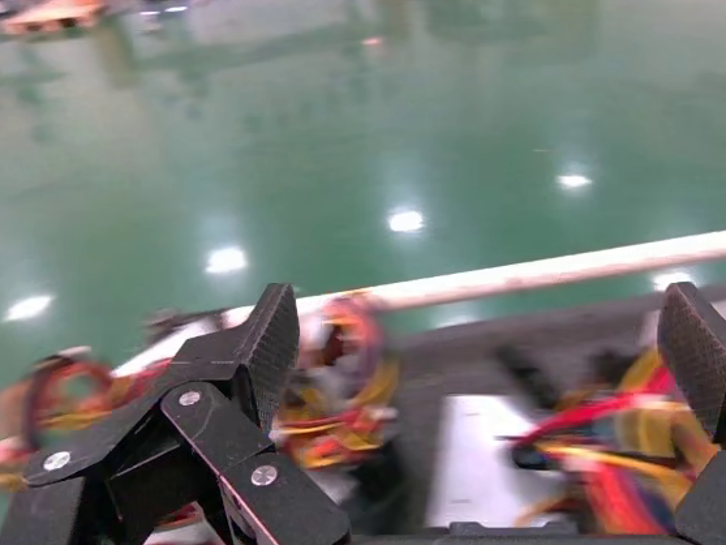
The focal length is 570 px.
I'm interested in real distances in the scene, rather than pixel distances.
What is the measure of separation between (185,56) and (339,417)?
408.6cm

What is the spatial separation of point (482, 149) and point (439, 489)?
2.344m

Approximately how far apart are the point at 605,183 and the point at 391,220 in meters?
0.870

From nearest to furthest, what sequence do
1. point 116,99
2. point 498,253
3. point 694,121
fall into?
1. point 498,253
2. point 694,121
3. point 116,99

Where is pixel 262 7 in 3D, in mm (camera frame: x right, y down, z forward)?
(-799, -2159, 4742)

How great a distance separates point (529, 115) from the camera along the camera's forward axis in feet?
8.855

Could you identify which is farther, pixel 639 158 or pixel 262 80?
pixel 262 80

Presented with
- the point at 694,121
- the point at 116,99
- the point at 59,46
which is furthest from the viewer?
the point at 59,46

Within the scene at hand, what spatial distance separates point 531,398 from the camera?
12.94 inches

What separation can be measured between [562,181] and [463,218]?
0.466 metres

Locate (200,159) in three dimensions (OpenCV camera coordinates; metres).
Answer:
(-0.733, -0.518, 2.722)

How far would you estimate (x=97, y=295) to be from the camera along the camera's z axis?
201.9 cm

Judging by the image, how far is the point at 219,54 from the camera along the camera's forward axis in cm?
393.4

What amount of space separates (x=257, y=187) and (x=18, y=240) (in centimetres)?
90.9

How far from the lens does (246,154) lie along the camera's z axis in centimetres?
272.1

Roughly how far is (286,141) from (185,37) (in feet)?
6.773

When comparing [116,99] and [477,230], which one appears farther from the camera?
[116,99]

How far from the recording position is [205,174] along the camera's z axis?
2.610m

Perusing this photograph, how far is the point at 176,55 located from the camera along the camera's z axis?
156.79 inches

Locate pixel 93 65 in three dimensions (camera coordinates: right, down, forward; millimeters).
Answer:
(-1744, -1354, 3958)

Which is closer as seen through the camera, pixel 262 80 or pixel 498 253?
pixel 498 253

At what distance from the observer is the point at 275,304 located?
5.38 inches

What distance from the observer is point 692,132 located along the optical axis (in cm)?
237.3
